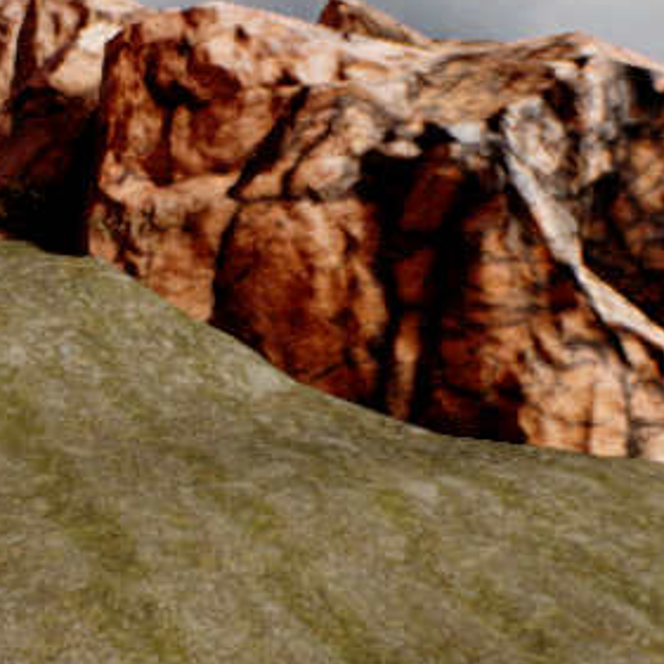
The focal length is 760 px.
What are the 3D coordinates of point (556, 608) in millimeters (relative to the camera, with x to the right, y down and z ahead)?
(3866, 4916, 14139)

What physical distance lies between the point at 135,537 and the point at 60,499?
1.74 metres

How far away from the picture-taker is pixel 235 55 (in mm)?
28130

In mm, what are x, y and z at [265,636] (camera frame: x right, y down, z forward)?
(-1009, 4440, 10920)

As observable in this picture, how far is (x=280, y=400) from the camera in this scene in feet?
73.3

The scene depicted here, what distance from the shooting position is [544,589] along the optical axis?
48.0 feet

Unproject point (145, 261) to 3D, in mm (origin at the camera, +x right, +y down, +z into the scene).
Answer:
(-6556, -2469, 25596)

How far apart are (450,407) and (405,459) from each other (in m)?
4.77

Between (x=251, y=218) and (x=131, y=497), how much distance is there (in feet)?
44.6

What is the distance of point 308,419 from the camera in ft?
70.4

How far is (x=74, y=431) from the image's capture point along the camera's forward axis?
16.5 metres

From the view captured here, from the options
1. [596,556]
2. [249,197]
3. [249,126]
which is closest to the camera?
[596,556]

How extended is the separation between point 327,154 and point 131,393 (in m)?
10.8

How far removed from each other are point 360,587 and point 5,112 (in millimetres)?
32464

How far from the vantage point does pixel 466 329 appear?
2323 cm

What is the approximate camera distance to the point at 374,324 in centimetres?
2390

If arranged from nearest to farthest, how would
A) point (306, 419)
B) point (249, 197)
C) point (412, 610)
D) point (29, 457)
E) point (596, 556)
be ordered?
point (412, 610)
point (29, 457)
point (596, 556)
point (306, 419)
point (249, 197)

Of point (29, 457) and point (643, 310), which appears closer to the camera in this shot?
point (29, 457)

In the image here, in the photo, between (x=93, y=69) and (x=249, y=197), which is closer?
(x=249, y=197)

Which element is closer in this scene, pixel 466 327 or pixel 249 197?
pixel 466 327

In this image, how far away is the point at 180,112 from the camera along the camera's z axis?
93.2 feet

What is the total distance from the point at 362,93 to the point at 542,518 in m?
15.7

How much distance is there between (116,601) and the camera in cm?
1043
